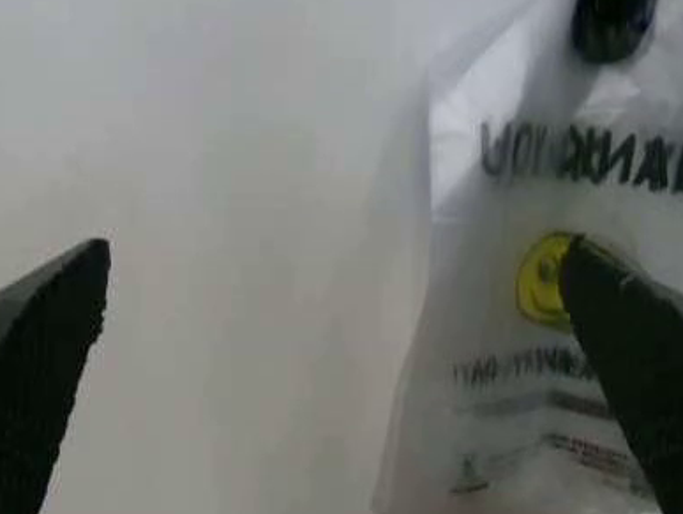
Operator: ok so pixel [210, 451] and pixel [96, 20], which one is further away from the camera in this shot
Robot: pixel [210, 451]
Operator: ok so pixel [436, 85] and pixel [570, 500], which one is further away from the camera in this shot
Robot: pixel [570, 500]
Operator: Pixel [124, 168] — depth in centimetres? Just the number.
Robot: 50.2
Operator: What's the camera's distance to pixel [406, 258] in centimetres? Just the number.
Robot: 53.0
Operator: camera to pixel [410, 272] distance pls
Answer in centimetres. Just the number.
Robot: 53.2
